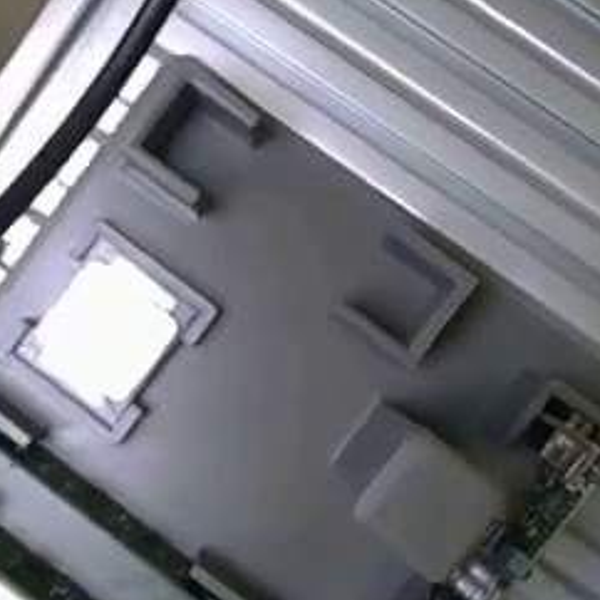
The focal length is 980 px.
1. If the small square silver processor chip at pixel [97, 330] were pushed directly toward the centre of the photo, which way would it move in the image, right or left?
Right
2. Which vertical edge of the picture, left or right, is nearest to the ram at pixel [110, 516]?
Left
